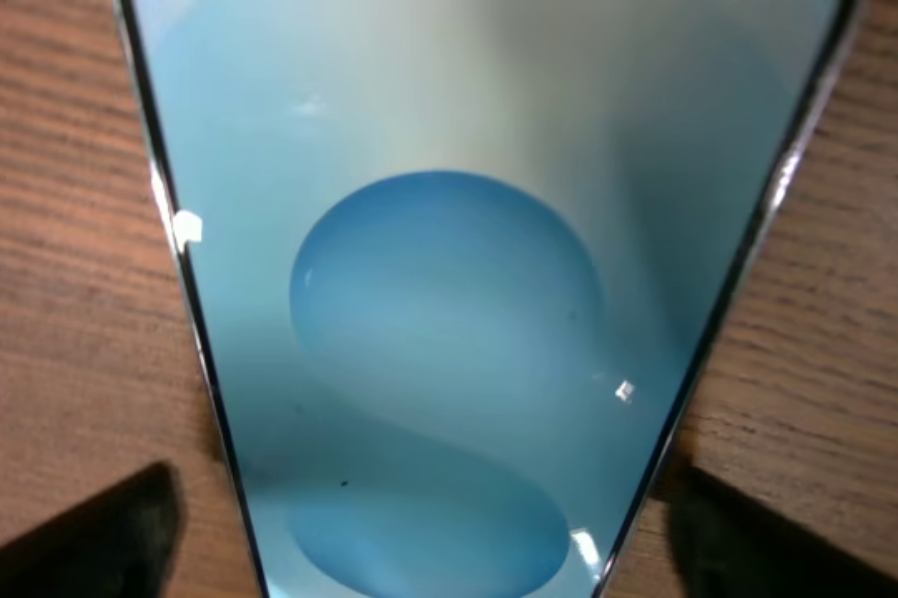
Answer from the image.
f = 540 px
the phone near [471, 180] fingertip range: 0.057 metres
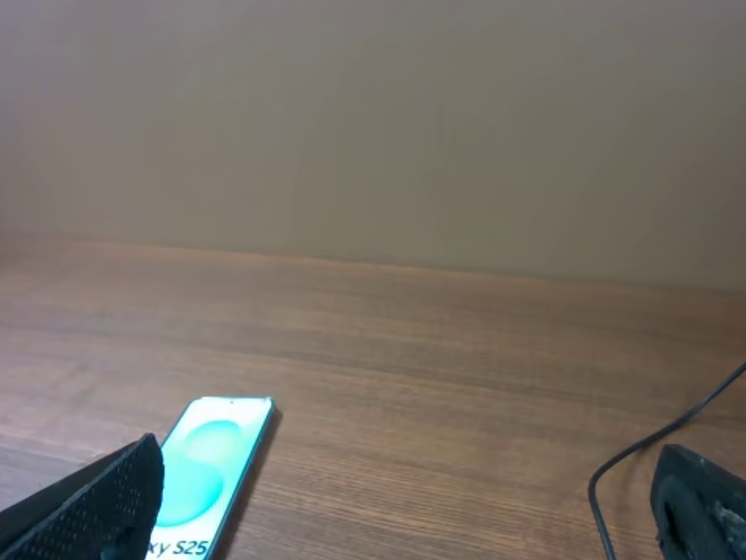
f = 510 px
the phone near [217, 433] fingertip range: 0.309 metres
